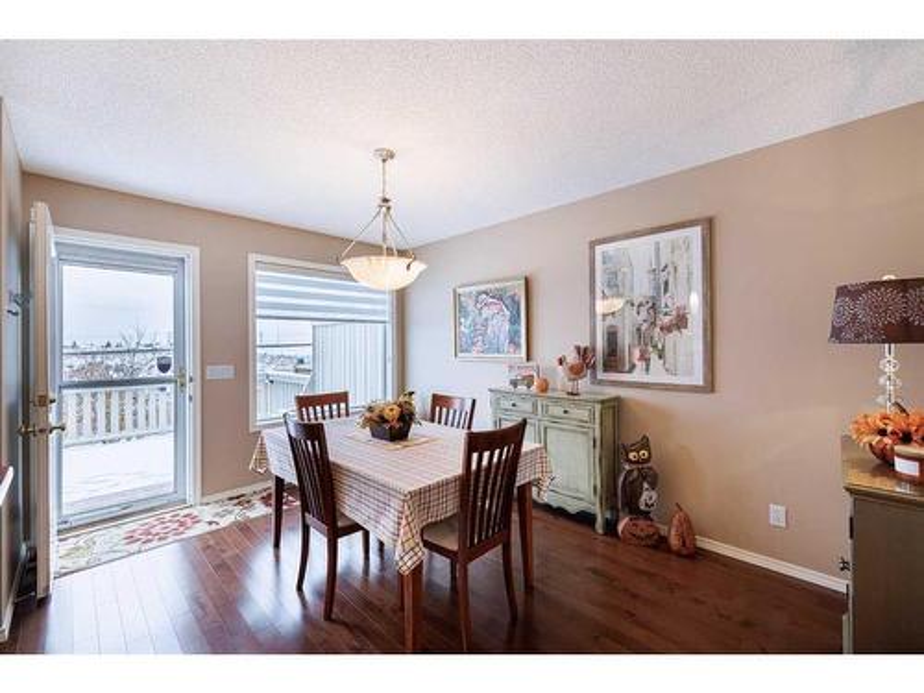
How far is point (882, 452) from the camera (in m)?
1.465
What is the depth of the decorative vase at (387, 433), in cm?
239.1
